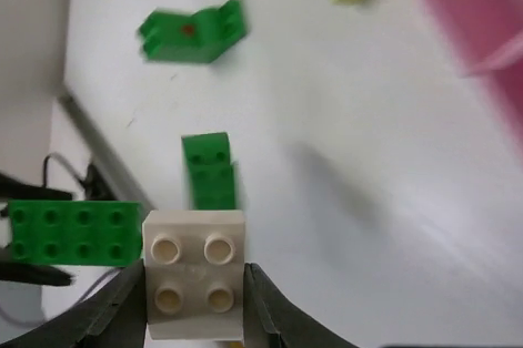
<question>Would you say the pink tray at <493, 1> or the dark green lego at <182, 38> is farther from the camera? Format: JSON</question>
<answer>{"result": "dark green lego"}</answer>
<question>Measure the width of the dark green lego at <182, 38> from the image. Report lengths in metres. Format: JSON</question>
<answer>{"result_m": 0.040}</answer>
<question>Could you tell me how long the dark green lego at <182, 38> is in the real world in metres? Format: JSON</question>
<answer>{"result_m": 0.088}</answer>
